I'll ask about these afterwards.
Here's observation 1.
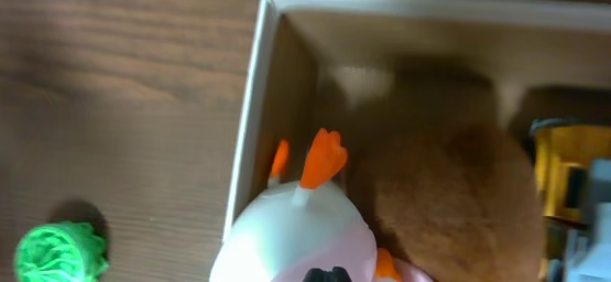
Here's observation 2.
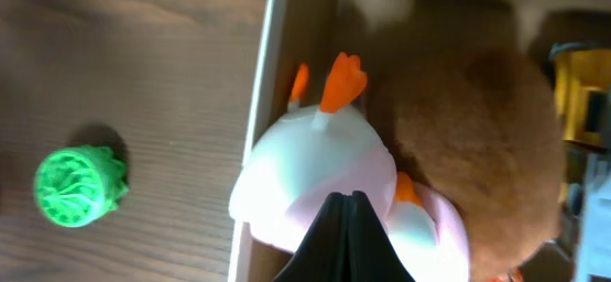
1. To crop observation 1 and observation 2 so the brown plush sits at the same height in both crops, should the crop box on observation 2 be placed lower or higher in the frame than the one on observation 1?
higher
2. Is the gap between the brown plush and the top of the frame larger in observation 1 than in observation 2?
yes
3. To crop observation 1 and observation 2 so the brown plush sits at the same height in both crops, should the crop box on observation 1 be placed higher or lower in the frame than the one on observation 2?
lower
